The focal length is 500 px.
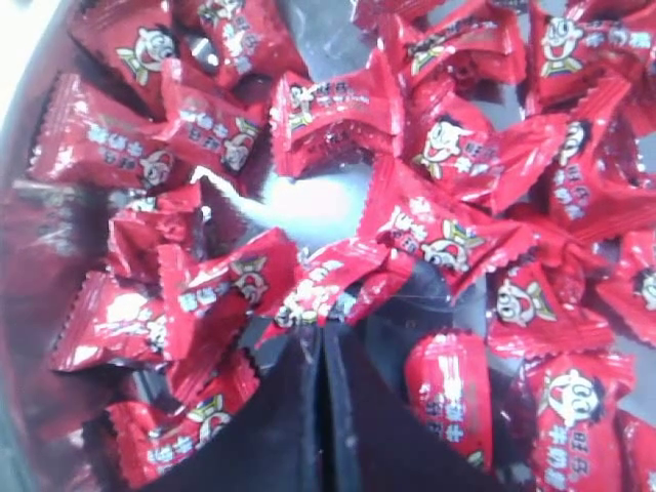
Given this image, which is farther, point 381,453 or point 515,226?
point 515,226

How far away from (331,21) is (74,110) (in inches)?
3.16

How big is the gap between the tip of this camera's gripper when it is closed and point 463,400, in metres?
0.04

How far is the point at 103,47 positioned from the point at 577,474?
160 mm

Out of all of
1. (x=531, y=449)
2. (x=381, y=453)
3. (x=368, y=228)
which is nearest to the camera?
(x=381, y=453)

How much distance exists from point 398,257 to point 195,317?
0.05 meters

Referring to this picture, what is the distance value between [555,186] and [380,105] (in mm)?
51

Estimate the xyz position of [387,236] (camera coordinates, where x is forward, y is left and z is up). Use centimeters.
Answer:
(13.7, -1.7, -0.3)

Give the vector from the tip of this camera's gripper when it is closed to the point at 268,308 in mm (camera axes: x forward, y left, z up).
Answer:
(21, 16, 9)

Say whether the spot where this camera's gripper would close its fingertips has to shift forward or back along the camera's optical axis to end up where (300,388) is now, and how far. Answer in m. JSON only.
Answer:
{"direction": "back", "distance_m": 0.034}

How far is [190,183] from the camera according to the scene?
0.16m

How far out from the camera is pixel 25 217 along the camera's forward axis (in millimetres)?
140

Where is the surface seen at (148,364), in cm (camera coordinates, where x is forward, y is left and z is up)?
(14.3, 5.0, -3.9)

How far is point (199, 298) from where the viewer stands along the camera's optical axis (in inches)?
5.10

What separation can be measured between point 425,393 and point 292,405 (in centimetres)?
6.0

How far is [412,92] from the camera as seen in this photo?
0.476ft

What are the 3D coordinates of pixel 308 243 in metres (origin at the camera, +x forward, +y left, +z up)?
(0.155, 0.006, -0.005)

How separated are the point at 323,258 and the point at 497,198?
0.05 meters

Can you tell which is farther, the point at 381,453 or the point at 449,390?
the point at 449,390

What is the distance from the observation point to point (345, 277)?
0.395 feet

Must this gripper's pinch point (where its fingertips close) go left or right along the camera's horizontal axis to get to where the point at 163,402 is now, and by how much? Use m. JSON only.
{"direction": "left", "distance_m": 0.045}

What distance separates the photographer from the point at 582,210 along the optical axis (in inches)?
4.94

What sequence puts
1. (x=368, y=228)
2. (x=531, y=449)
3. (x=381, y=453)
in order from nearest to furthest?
(x=381, y=453), (x=531, y=449), (x=368, y=228)

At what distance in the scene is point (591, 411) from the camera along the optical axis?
0.12 m

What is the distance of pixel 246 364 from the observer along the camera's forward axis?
14.8 centimetres

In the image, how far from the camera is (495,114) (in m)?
0.15
